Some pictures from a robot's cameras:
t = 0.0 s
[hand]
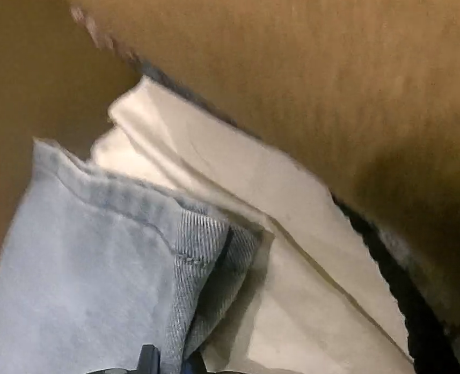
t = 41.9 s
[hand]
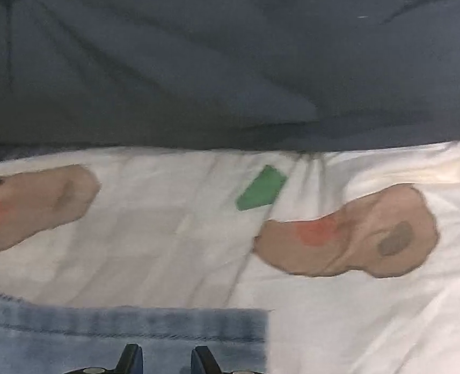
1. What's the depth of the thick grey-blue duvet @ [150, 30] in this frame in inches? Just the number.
12.1
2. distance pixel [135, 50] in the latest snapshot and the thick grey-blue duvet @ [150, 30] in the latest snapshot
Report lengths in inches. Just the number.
0.9
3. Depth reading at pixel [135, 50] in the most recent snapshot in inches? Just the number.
12.4
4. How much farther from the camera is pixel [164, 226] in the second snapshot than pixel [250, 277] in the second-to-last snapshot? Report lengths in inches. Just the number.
8.3
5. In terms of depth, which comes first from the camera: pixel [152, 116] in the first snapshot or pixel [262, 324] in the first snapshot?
pixel [262, 324] in the first snapshot
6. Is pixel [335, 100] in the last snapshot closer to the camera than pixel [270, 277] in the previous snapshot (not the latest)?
No
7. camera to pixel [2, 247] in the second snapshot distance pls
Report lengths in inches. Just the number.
12.8
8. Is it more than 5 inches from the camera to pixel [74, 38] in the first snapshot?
Yes
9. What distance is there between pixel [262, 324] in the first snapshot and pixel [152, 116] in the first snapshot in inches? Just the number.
4.4
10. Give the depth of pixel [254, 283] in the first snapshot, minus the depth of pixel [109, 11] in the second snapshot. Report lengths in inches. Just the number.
-6.6
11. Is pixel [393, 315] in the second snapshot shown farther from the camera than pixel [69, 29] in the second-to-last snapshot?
Yes
